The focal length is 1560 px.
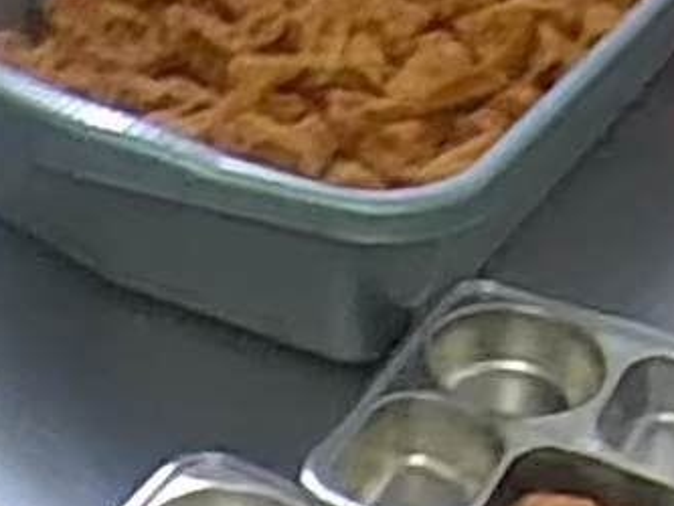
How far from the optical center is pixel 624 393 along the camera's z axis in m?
0.93

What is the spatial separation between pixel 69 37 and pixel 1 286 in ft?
0.71

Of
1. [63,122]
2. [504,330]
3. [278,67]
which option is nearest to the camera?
[63,122]

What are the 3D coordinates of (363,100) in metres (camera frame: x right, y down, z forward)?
(0.018, -0.107, 1.103)

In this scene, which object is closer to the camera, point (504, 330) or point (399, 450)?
point (399, 450)

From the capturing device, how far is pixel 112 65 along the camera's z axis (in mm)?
1124

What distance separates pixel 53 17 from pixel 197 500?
489 mm

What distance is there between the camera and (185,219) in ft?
2.99

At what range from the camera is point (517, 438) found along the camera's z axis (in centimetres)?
89.0

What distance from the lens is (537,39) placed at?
115.4 centimetres

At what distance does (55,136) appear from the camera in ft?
2.94

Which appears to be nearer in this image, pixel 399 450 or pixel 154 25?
pixel 399 450

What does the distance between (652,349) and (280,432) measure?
24.0 cm

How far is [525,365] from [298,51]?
0.996 ft

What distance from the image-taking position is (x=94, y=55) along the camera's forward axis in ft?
3.75

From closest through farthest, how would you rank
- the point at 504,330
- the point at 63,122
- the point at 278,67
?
the point at 63,122 → the point at 504,330 → the point at 278,67

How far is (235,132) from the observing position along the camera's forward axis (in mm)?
1026

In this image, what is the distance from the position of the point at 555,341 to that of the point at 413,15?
31.9 cm

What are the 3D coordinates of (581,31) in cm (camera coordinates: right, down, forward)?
(17.6, -16.1, 116.4)

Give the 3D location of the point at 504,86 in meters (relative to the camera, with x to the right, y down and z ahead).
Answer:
(0.115, -0.116, 1.103)

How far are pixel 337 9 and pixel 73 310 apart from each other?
12.61 inches

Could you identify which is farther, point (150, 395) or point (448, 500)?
point (150, 395)

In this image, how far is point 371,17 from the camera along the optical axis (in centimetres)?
119.3
